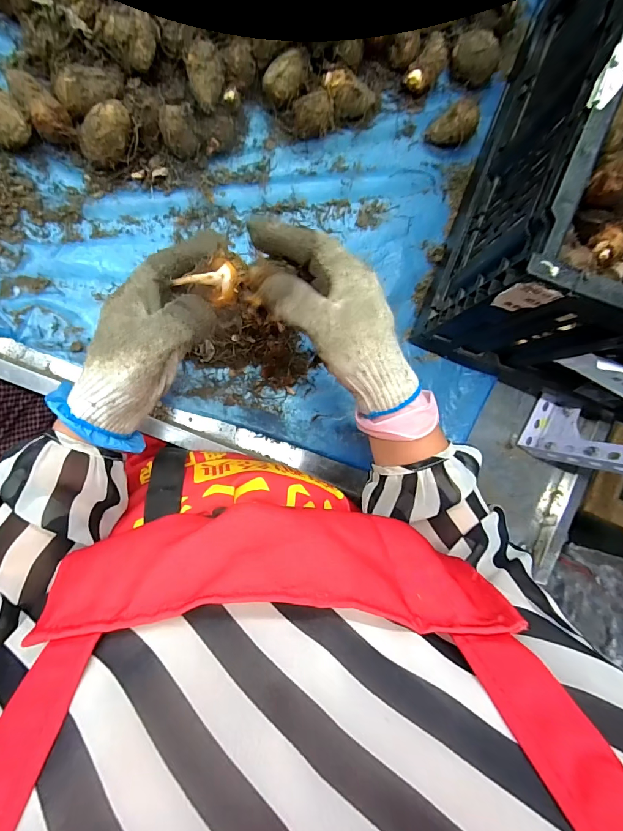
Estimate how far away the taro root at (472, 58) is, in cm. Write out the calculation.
Opposite edges: (475, 28), (475, 89)
True size ≈ 7.1 cm
Size in pixels = 89 - 28 = 61 px
Focal length ≈ 380 px
Depth = focal length · true size / size in pixels = 380 · 7.1 / 61 = 44.2 cm
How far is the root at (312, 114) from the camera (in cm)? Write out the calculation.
Opposite edges: (318, 88), (318, 138)
True size ≈ 5.6 cm
Size in pixels = 138 - 88 = 50 px
Depth = focal length · true size / size in pixels = 380 · 5.6 / 50 = 42.6 cm
